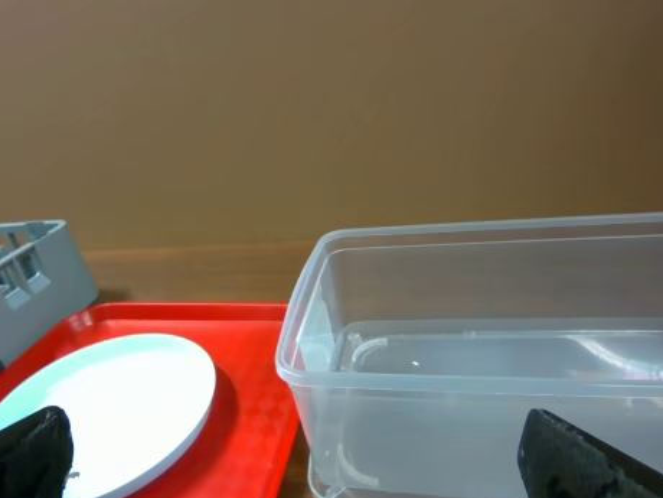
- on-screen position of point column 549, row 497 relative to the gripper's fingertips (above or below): Below.
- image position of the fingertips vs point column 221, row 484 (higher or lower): Higher.
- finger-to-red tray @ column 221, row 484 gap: 23.9 cm.
